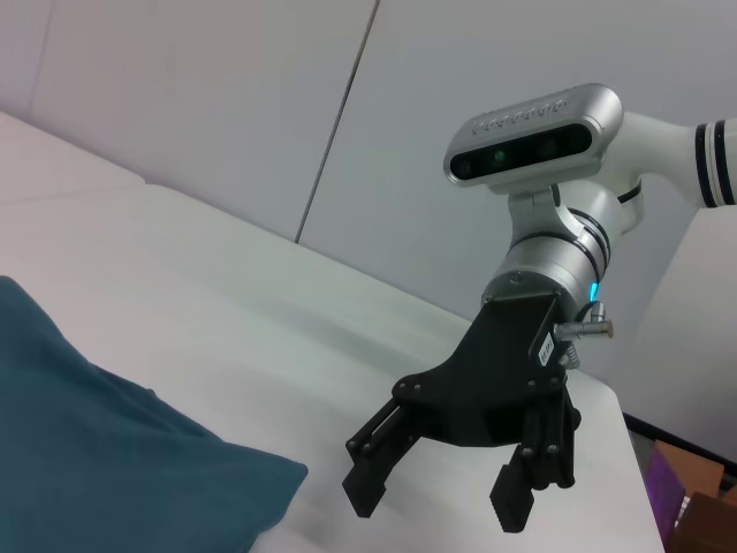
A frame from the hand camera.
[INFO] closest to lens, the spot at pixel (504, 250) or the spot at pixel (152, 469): The spot at pixel (152, 469).
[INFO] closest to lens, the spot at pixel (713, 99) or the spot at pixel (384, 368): The spot at pixel (384, 368).
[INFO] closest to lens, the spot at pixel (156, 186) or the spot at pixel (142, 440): The spot at pixel (142, 440).
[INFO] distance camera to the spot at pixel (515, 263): 39.4 cm.
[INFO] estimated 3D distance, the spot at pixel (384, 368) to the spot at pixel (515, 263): 21.3 cm.
